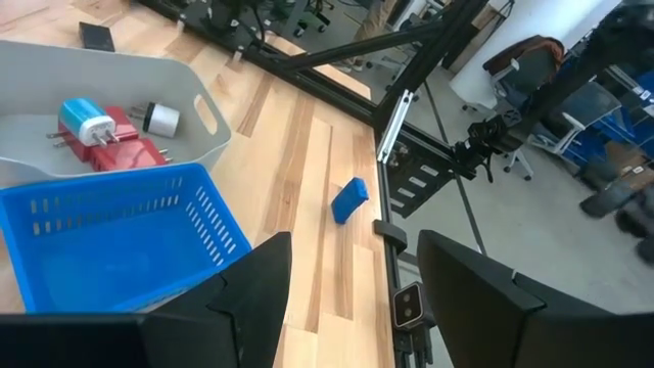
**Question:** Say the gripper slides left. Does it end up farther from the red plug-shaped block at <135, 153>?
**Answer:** Nope

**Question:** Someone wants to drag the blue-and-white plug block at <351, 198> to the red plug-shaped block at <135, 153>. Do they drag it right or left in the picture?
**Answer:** left

